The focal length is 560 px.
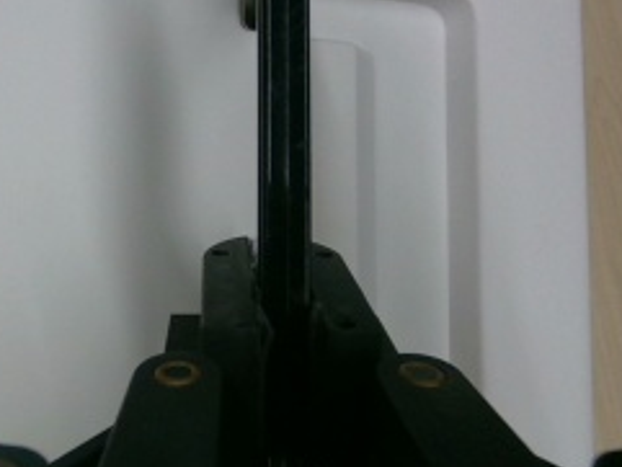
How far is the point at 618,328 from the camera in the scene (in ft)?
1.164

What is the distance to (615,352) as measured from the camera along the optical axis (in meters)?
0.354

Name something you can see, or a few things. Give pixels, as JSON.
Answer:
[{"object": "lid", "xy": [21, 197]}]

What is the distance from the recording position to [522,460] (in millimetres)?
60

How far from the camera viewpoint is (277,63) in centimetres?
8.2

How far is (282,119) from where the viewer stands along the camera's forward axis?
82 mm

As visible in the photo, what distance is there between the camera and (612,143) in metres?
0.360

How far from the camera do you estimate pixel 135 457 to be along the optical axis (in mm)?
54
